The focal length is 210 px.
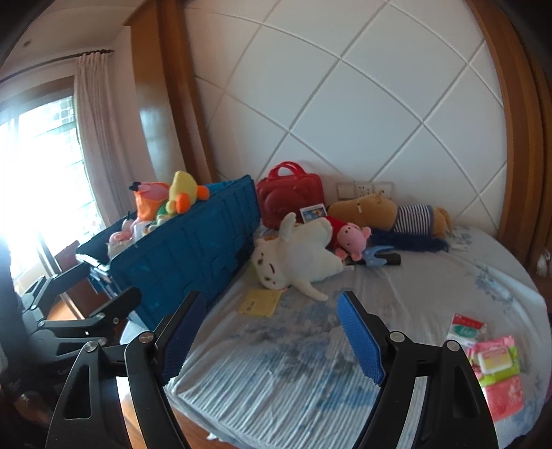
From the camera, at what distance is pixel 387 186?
813mm

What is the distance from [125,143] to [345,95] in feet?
5.59

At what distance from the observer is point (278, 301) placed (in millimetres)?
587

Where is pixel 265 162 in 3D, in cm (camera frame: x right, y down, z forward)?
(-3.3, -36.1, 100.8)

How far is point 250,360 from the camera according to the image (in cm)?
42.7

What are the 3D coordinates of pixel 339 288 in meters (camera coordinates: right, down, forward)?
(0.195, 0.153, 0.580)

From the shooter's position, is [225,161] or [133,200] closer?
[225,161]

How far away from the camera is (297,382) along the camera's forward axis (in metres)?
0.36

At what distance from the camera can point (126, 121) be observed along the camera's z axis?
1249 millimetres

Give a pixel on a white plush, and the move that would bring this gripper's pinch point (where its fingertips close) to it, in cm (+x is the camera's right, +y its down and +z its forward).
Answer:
(297,259), offset (6.5, 2.6, 43.1)

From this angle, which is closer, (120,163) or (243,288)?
(243,288)

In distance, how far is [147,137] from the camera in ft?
3.38

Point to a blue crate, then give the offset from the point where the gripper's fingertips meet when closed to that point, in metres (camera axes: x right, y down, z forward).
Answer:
(193, 249), offset (-0.192, -0.005, 0.363)

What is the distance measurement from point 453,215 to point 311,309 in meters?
0.81

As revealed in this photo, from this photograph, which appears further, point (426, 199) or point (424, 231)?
point (426, 199)

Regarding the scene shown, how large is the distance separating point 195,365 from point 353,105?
3.404 feet

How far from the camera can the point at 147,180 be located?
4.829 feet

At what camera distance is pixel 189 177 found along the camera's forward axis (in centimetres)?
49.3

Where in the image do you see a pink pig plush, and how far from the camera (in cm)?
[350, 240], 61.9 cm

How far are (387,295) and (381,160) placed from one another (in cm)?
57.1
